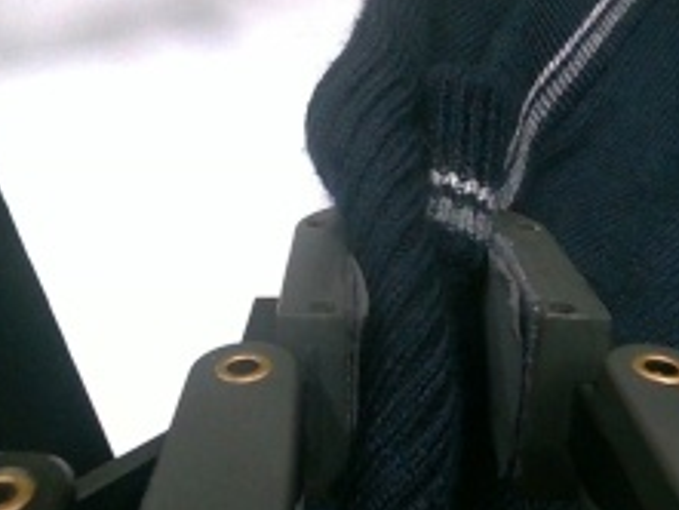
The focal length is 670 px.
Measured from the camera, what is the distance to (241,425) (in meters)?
0.063

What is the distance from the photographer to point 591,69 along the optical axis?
6.05 inches

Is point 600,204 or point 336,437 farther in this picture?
point 600,204

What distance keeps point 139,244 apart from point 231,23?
0.083 metres

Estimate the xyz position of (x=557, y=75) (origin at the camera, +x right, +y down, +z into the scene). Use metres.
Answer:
(0.049, -0.040, 0.146)

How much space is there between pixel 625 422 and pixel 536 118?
8.5cm

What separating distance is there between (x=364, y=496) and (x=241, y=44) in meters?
0.151

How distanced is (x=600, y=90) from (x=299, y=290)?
0.107m

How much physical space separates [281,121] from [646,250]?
0.321ft

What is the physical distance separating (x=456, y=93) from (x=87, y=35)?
0.134 meters

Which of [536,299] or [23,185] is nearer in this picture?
[536,299]

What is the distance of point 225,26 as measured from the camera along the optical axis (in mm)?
202

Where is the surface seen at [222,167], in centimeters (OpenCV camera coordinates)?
(-2.9, -2.2, 17.0)

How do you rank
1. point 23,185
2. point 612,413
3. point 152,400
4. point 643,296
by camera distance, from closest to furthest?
point 612,413, point 643,296, point 152,400, point 23,185

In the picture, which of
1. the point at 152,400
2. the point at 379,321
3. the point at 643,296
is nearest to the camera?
the point at 379,321

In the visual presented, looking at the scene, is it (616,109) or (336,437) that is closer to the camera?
(336,437)

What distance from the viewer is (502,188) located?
0.119 m

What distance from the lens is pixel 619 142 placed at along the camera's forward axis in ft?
0.480

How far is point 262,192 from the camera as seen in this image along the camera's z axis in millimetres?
165

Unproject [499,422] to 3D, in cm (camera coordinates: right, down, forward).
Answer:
(2.1, 2.2, 8.7)

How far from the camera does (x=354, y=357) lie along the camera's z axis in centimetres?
8.1

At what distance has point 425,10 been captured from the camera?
13.7 centimetres

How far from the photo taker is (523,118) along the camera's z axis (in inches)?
5.24
